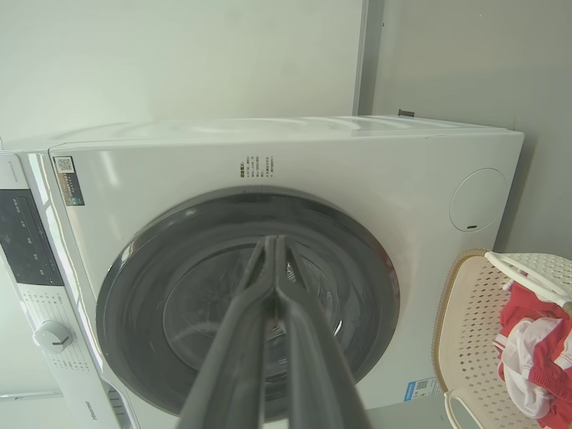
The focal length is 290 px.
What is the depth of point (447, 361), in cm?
54.2
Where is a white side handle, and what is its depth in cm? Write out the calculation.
Pixel: (534, 280)
Edge pixels: (487, 252), (566, 302)
Size in the image = √((566 - 487)² + (302 - 252)²) = 93 px
True size ≈ 10.4 cm
Distance from the camera = focal length · true size / size in the image = 290 · 10.4 / 93 = 32.4 cm
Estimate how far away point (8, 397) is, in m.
1.555
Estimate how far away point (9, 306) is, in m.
1.300
